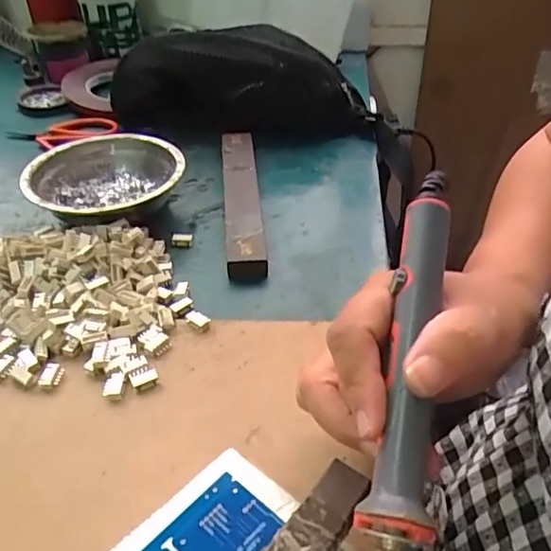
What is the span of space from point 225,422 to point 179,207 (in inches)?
8.91

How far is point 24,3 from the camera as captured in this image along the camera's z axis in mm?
833

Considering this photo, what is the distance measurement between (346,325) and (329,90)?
0.395m

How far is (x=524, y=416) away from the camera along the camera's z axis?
0.301 m

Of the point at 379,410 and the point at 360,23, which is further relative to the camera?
the point at 360,23

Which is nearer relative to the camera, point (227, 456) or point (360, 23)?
point (227, 456)

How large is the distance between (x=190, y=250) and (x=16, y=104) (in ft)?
1.017

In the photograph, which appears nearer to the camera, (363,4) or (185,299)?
(185,299)

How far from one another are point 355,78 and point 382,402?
596 mm

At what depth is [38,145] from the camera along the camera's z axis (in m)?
0.542

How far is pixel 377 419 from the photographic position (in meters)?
0.209

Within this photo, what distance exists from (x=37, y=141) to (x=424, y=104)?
1.826ft

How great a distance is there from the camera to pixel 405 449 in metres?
0.205

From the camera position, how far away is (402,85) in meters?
0.807

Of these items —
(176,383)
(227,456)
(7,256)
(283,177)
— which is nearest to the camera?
(227,456)

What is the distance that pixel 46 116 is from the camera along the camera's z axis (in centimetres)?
57.2

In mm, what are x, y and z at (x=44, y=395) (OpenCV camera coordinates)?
(-136, 71, 324)

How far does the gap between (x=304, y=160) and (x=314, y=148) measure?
0.076ft

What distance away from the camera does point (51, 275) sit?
0.375 metres

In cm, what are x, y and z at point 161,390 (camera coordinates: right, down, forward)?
(-6.8, 6.8, 32.7)

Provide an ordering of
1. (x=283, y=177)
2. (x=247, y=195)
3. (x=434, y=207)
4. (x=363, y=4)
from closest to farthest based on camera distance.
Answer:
(x=434, y=207)
(x=247, y=195)
(x=283, y=177)
(x=363, y=4)

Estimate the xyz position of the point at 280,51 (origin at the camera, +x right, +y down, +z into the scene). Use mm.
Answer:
(5, -212, 519)

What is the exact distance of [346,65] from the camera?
69.3 centimetres
